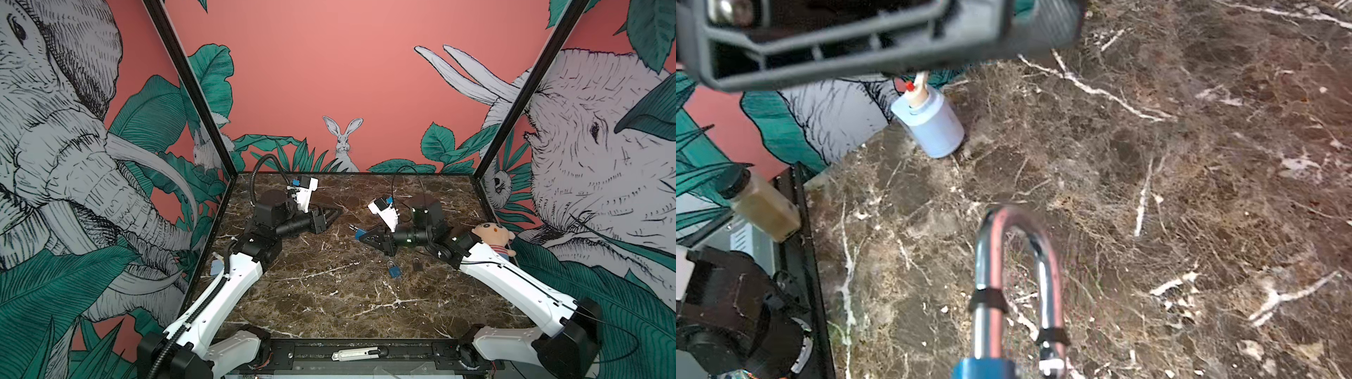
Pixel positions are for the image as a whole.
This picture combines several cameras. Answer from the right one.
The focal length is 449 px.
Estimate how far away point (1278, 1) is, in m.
0.49
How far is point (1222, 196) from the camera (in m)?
0.40
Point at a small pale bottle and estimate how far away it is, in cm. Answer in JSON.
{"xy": [934, 126], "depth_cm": 53.1}
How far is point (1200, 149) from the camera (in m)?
0.43
